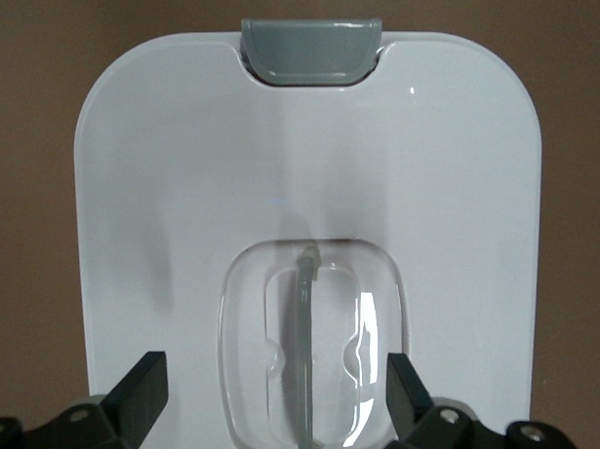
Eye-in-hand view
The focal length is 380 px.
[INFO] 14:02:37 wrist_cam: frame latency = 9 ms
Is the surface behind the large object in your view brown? Yes, the background surface is brown.
I wonder if the point at (304, 355) is further away from the camera than point (109, 409). (Y/N) Y
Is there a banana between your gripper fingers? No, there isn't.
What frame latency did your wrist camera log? 9 ms
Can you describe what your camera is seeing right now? I see a glossy white object with rounded corners, a grey tab at its top edge and a clear recessed panel with a grey bar, on a brown surface, with my black gripper fingers in front.
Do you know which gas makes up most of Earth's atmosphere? Nitrogen
